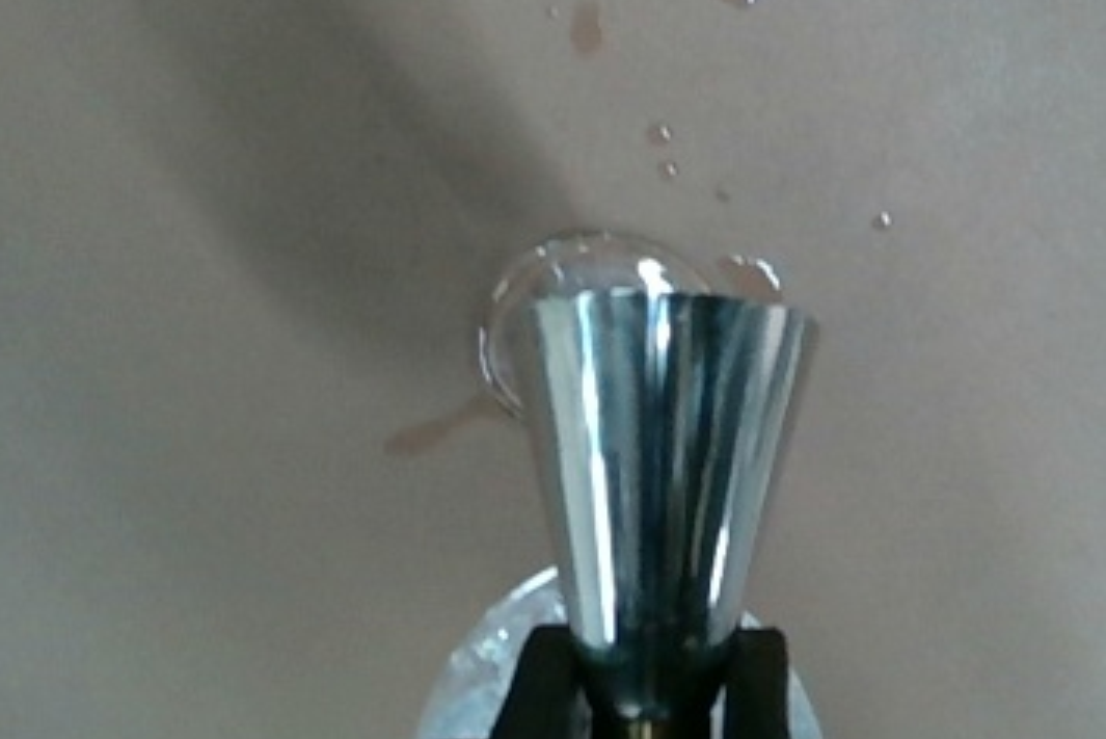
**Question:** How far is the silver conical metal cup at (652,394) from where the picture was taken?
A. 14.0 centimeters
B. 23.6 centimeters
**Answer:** A.

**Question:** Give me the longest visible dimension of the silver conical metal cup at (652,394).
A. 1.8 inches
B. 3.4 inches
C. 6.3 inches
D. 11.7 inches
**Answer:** A.

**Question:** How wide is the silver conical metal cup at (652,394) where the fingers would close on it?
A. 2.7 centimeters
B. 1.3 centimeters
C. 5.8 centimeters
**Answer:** A.

